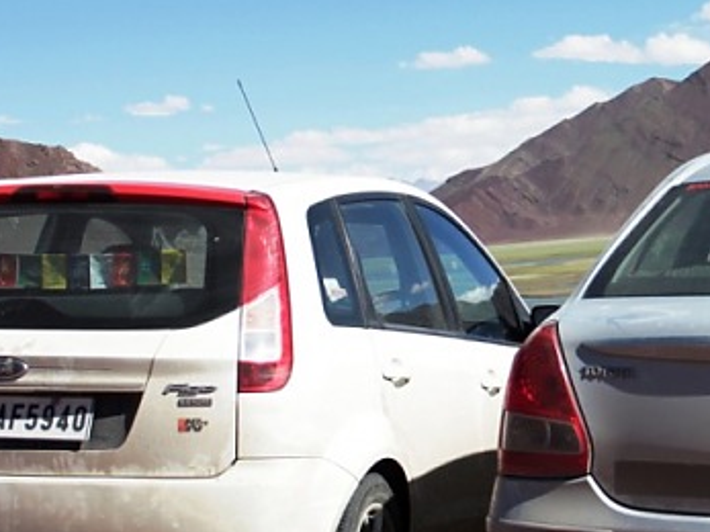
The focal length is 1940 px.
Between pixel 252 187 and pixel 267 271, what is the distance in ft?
1.29

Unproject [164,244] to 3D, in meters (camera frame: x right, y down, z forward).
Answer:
(-0.59, -0.07, 6.10)

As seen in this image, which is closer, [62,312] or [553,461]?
[553,461]

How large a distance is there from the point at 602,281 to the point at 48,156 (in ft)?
225

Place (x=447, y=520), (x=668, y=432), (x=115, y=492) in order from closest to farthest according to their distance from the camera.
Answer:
(x=668, y=432) → (x=115, y=492) → (x=447, y=520)

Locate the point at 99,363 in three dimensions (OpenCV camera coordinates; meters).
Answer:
(-0.75, 0.29, 5.83)

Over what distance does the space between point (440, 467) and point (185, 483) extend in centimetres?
134

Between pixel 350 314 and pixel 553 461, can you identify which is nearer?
pixel 553 461

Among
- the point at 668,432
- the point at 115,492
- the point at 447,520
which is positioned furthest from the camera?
the point at 447,520

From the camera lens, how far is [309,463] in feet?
19.3

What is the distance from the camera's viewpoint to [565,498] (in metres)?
4.93

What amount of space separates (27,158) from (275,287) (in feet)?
225

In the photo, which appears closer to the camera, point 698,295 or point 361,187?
point 698,295

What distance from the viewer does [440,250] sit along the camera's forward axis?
7.43 metres

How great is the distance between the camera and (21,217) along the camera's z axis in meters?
6.43

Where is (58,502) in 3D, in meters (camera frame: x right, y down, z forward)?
(-0.87, 0.70, 5.79)

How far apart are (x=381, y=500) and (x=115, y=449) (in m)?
0.96

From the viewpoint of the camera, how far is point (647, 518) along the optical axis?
479 centimetres

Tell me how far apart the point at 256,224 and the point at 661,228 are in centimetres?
126

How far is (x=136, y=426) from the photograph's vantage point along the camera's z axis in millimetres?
5785

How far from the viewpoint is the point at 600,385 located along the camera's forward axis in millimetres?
4933

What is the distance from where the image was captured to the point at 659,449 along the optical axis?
15.8 feet

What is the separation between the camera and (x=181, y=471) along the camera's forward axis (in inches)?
226
